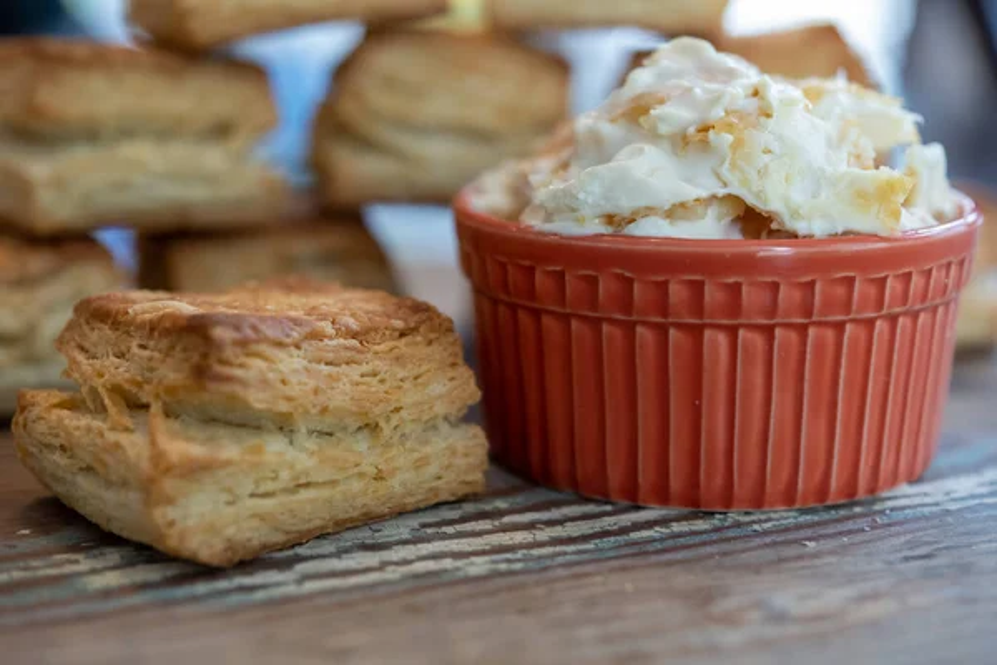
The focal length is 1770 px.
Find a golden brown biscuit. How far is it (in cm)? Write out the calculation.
Location: (236, 476)
Opposite edges: (24, 463), (482, 486)
Size in the image = √((482 - 24)² + (486 - 463)²) = 459 px
Actual size ≈ 7.6 cm
Depth = focal length · actual size / size in the image = 1770 · 7.6 / 459 = 29.3 cm
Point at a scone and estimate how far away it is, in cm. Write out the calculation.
Location: (253, 418)
Opposite edges: (14, 428), (476, 401)
Size in the image = √((476 - 14)² + (428 - 401)²) = 463 px
Actual size ≈ 7.7 cm
Depth = focal length · actual size / size in the image = 1770 · 7.7 / 463 = 29.4 cm
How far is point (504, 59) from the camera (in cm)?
40.1
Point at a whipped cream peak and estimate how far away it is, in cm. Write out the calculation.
Location: (731, 158)
Opposite edges: (479, 182), (941, 158)
Size in the image = √((941 - 479)² + (182 - 158)²) = 463 px
Actual size ≈ 8.0 cm
Depth = focal length · actual size / size in the image = 1770 · 8.0 / 463 = 30.6 cm
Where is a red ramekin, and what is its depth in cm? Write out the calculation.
Location: (715, 359)
Opposite edges: (481, 354), (949, 364)
Size in the image = √((949 - 481)² + (364 - 354)²) = 468 px
Actual size ≈ 8.3 cm
Depth = focal length · actual size / size in the image = 1770 · 8.3 / 468 = 31.4 cm
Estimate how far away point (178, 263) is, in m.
0.398
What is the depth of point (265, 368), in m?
0.285
